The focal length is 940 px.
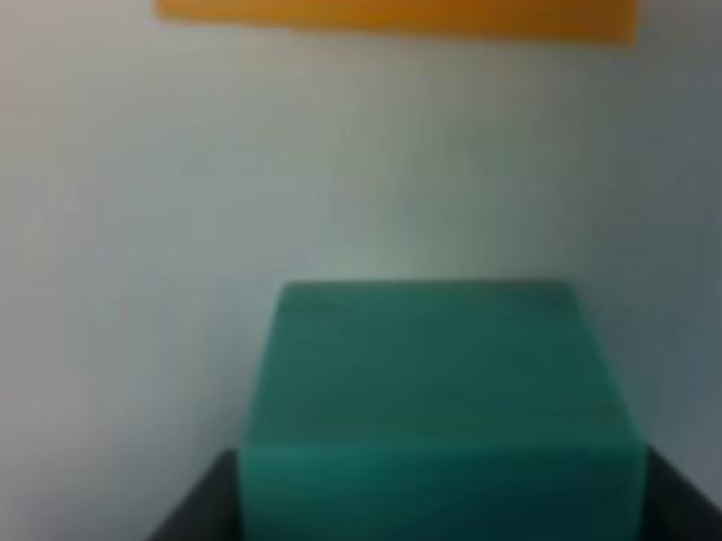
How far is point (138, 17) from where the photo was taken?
0.109 metres

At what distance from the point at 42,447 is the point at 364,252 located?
5.1 centimetres

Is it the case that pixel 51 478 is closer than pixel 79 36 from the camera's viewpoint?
No

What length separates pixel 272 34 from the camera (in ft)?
0.361

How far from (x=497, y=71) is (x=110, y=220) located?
0.166 ft

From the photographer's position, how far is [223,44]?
11.0 centimetres

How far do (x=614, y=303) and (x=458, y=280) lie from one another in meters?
0.021

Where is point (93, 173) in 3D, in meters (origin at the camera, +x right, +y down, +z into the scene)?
(-0.032, -0.012, 0.115)

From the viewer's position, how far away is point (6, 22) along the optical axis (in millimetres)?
108

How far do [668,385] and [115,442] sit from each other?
75 millimetres

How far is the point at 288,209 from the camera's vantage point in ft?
0.384

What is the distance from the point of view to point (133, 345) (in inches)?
4.86

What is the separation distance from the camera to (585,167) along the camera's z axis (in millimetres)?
116

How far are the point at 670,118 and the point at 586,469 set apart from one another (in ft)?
0.151

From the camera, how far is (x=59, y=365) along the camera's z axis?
0.407ft

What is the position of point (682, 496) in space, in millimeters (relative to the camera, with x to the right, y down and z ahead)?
(33, 23, 97)

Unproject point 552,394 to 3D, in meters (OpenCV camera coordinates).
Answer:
(0.021, 0.013, 0.101)

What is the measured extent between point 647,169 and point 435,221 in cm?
2.7

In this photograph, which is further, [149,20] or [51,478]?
[51,478]

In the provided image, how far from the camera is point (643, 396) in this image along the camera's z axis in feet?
0.423
